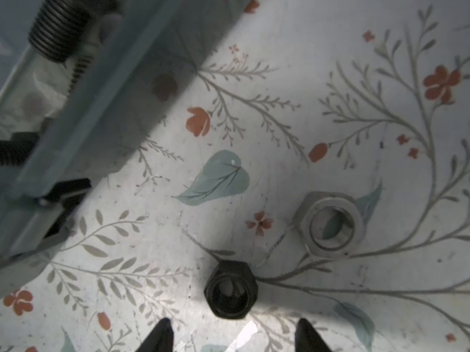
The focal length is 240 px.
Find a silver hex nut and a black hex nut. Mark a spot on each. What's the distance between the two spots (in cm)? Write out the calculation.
Silver hex nut: at (331, 225), depth ≈ 10.4 cm
Black hex nut: at (229, 290), depth ≈ 11.3 cm
Offset in the image plane ≈ 5.3 cm
Depth offset = 11.3 - 10.4 = 0.9 cm
Total distance = √(offset in the image plane² + depth offset²) = √(5.3² + 0.9²) = 5.4 cm
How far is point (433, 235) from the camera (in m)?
0.10
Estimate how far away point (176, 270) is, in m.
0.12
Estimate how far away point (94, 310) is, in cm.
12.3
